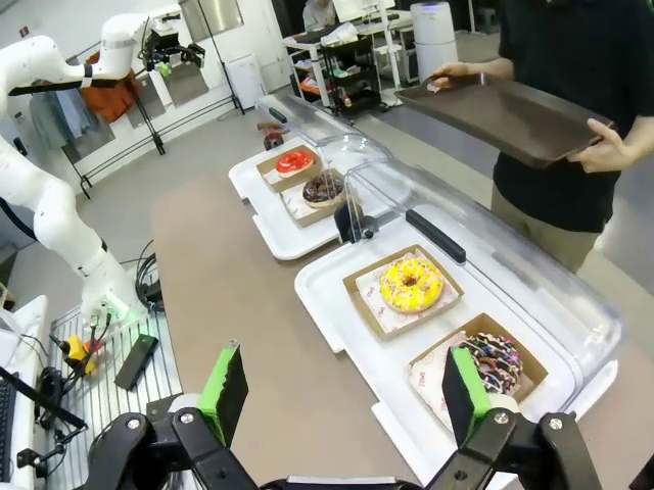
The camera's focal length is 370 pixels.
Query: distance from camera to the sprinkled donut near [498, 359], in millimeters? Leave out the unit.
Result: 418
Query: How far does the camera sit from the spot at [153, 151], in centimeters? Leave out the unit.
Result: 364.8
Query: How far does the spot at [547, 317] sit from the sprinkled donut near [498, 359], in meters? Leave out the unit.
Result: 0.146
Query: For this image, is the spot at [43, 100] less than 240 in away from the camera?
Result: Yes
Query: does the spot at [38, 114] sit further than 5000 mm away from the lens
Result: No
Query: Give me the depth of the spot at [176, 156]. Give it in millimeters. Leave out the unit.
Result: 3336
